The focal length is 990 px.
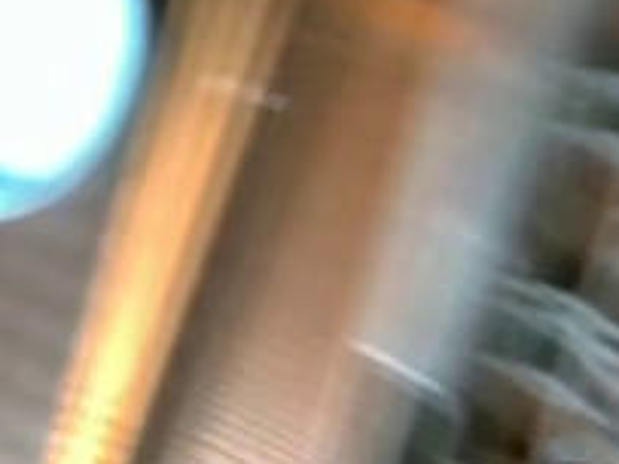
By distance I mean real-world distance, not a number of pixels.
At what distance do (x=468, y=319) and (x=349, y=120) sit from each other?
0.231ft

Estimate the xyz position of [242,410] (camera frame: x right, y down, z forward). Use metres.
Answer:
(-0.022, 0.057, 0.322)

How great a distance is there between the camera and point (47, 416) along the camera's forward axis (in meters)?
0.337

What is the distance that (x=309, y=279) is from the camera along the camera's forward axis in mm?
321

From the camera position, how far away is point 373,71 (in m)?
0.323

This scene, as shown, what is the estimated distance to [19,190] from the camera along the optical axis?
33.5cm

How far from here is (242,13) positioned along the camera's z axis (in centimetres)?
33.3

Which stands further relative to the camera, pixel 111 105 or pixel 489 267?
pixel 111 105

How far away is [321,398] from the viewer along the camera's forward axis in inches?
12.47

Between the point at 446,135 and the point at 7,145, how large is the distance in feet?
0.473

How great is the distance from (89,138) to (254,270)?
0.234 feet

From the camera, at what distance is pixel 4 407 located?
13.43 inches

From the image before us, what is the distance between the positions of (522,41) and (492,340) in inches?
3.42

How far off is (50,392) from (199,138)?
0.102 metres

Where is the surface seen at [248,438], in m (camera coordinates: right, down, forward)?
(-0.020, 0.065, 0.320)

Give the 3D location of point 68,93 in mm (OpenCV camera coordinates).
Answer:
(-81, -47, 329)

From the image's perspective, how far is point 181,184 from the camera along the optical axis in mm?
332

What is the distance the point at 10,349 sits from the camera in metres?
0.343

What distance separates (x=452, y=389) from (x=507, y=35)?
0.105 metres

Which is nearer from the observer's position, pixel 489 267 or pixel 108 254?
pixel 489 267
